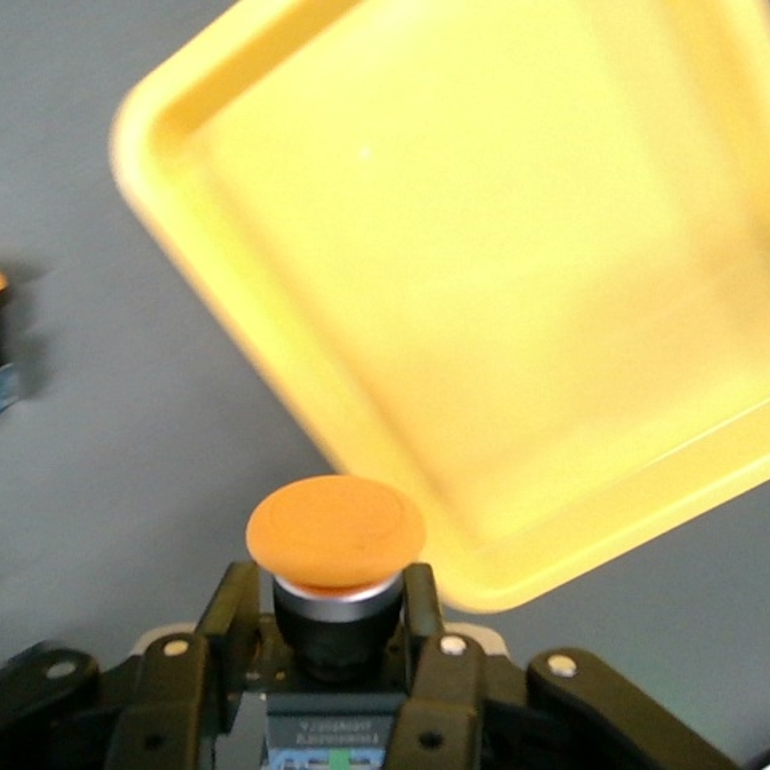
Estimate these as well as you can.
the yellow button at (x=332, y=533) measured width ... 3.9 cm
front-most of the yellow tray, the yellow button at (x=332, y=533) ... the yellow button
